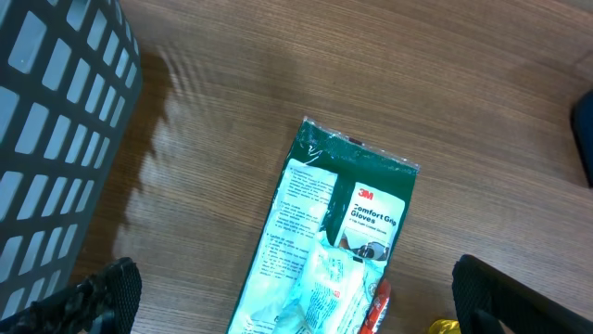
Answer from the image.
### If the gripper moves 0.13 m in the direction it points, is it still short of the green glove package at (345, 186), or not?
Yes.

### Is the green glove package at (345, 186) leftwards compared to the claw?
No.

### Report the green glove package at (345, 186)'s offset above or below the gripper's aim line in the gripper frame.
0.079 m down.

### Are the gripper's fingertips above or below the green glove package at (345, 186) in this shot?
Below.

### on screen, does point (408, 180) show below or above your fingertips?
Above.

